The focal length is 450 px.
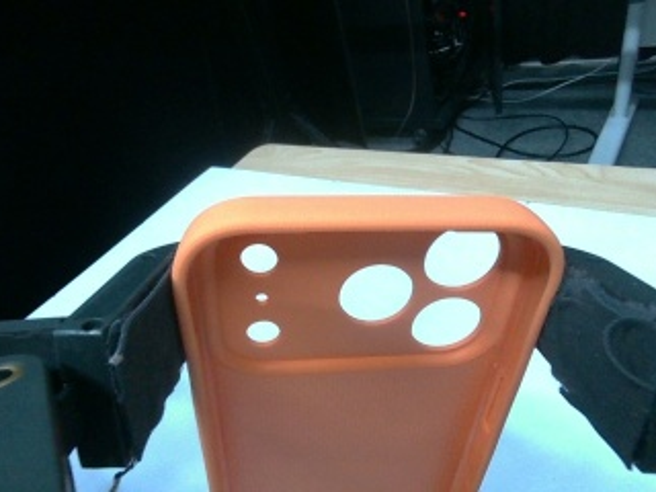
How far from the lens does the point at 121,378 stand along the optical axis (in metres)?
0.064

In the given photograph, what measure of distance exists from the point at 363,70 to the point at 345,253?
1.557 metres

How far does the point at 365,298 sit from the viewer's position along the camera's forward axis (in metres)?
0.342

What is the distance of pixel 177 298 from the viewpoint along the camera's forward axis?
0.263ft

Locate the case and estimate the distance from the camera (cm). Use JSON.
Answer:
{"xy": [365, 349], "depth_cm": 9.6}

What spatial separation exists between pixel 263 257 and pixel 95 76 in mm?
880

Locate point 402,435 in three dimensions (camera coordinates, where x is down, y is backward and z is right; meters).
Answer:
(0.047, -0.110, 0.018)

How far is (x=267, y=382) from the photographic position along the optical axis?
97mm

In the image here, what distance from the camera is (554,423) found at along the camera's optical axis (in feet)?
0.784

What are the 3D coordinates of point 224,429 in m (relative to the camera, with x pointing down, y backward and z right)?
(0.043, -0.104, -0.024)

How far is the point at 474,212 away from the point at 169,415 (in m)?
0.292

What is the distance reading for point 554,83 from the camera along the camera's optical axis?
183.9 centimetres

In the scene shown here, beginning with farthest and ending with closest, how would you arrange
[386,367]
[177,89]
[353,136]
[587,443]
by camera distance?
[353,136] → [177,89] → [587,443] → [386,367]

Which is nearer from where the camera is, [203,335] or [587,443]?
[203,335]

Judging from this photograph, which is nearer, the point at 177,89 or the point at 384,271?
the point at 384,271

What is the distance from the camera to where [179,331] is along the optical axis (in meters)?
0.085

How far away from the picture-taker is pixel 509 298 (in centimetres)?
9.2

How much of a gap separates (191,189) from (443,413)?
50.4cm
